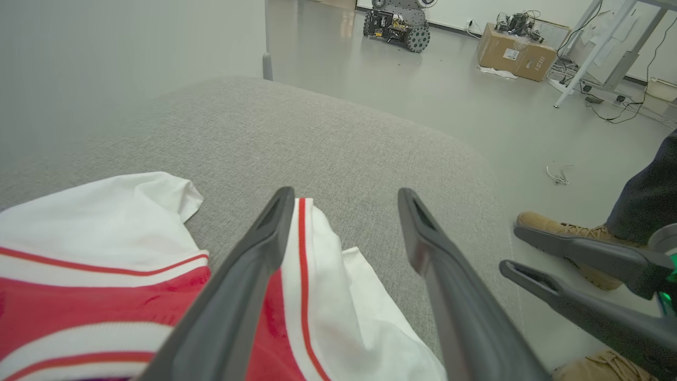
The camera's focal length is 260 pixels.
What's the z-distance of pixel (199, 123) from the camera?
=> ~30.1 centimetres
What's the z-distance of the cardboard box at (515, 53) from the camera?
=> ~197.4 centimetres
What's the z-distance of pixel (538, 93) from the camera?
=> ~180.6 centimetres
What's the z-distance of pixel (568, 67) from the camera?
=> ~236.8 centimetres
